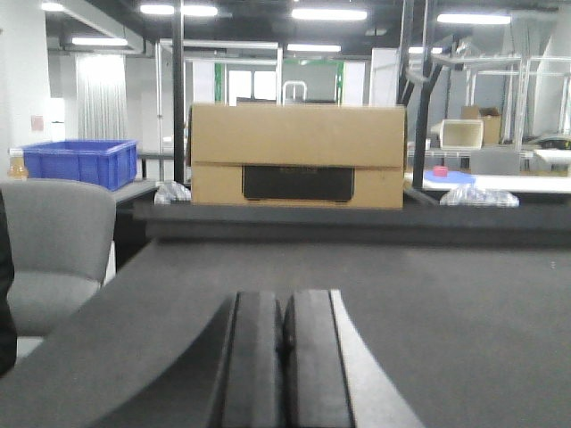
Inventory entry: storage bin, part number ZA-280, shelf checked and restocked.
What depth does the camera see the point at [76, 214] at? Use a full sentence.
The distance between the lens and the point at [76, 214] is 1.101 meters.
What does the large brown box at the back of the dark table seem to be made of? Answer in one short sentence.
It seems to be made of cardboard.
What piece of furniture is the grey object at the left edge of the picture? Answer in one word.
Chair
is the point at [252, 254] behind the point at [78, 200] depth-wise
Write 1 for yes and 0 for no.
0
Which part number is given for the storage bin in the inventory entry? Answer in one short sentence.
The storage bin's part number is ZA-280.
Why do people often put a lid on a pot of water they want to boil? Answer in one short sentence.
A lid keeps the heat in so the water boils faster.
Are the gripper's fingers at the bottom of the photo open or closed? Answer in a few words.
They are closed.
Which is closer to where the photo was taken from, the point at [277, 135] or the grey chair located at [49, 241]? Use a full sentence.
Comparing how far the point at [277, 135] and the grey chair located at [49, 241] are from the camera, the nearer is the point at [277, 135].
